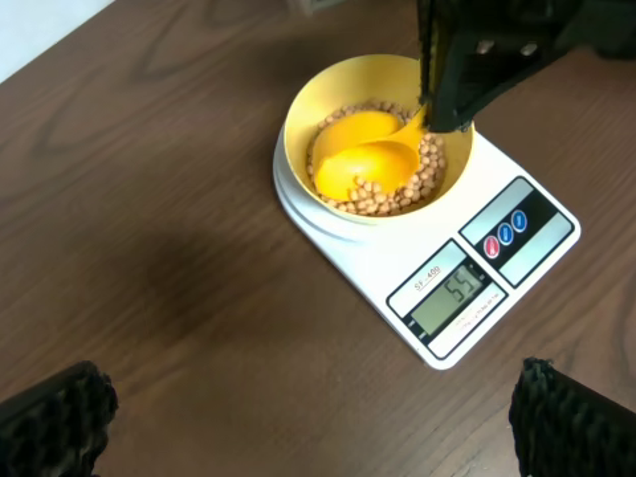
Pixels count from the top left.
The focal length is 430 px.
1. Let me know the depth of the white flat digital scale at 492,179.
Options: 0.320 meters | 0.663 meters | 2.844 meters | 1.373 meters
0.320 meters
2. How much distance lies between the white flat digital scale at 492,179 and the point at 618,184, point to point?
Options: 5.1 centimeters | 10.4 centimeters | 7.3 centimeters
10.4 centimeters
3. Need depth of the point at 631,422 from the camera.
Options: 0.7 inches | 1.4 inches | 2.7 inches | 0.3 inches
2.7 inches
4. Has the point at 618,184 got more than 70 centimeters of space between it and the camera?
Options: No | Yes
No
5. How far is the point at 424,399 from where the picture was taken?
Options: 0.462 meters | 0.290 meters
0.290 meters
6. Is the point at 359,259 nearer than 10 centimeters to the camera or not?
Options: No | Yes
No
